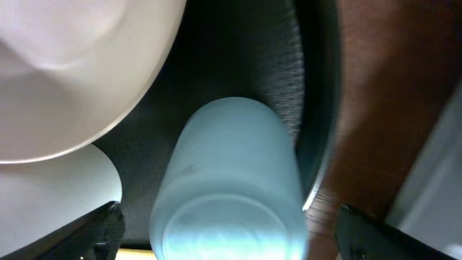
(1) To line the hand up with the round white plastic cup at x=227, y=214, how far left or right, and how far up or down, in centimetres?
Solution: About 0.0cm left and 1.6cm up.
(2) What's the z-distance of the round white plastic cup at x=227, y=214 from the camera, in centimetres?
Solution: Its depth is about 7.4cm.
